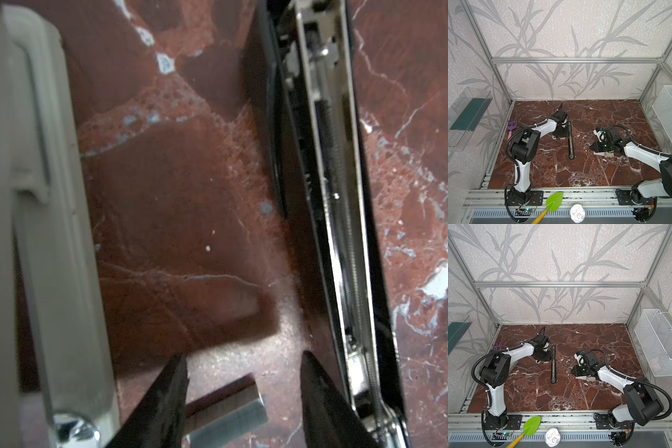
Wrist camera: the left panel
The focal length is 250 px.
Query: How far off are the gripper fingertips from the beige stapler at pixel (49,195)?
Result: ~9cm
